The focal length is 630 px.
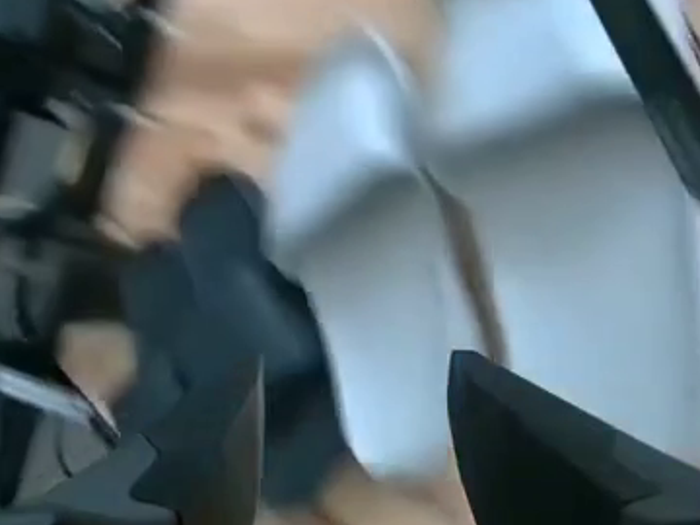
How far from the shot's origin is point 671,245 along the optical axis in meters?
0.25

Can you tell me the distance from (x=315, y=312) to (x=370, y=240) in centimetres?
5.6

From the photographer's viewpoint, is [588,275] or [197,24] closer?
[588,275]

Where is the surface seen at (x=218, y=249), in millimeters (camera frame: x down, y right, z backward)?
(-8, -84, -399)

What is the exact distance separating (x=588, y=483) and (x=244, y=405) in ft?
0.14

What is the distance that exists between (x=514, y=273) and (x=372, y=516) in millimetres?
199

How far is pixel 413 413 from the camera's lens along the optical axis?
31.2 cm

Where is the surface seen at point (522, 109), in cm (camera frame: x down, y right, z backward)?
(-6.2, 6.9, -26.1)

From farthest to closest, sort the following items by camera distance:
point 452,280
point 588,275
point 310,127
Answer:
point 310,127 > point 452,280 > point 588,275

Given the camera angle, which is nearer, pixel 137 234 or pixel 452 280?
pixel 452 280

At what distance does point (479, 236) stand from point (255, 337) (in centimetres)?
13.9

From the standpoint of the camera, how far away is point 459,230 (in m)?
0.30

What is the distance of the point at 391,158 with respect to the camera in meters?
0.30

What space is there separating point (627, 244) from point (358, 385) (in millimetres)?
146

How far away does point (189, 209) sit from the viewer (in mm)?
450

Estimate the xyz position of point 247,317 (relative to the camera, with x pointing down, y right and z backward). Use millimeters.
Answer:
(32, -59, -361)

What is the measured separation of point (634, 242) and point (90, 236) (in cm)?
49.8

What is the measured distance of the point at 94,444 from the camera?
65.3 centimetres

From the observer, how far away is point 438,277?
0.30 metres

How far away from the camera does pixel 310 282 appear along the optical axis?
1.189 feet

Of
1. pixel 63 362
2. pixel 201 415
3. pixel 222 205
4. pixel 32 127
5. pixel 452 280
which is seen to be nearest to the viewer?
pixel 201 415

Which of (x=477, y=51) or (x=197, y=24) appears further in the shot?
(x=197, y=24)

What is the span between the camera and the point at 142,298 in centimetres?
47.0
